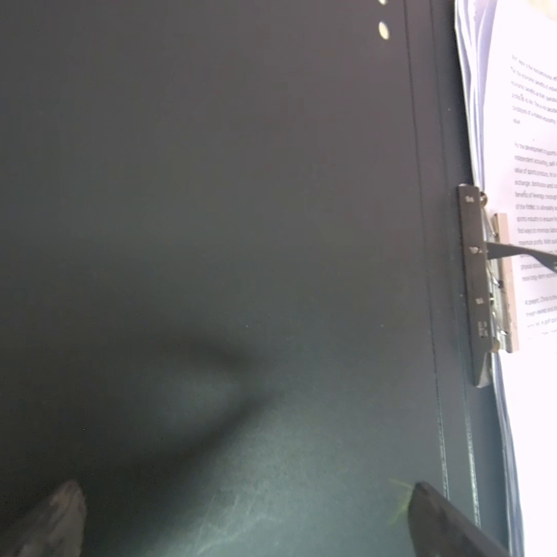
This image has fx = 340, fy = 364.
Q1. How deep is the metal clip @ [478, 287] relative to the fingertips, in the gripper's pointing direction in inches? Leave out the unit.
A1. 4.0

Q2. How far left/right must the TCP travel to sit in line with the metal clip @ [478, 287] in inches? Leave out the unit. Count right as positive.
A2. +4.9

Q3. In its own camera frame, must the tool tip rise or drop to point straight at the metal clip @ [478, 287]?
A3. up

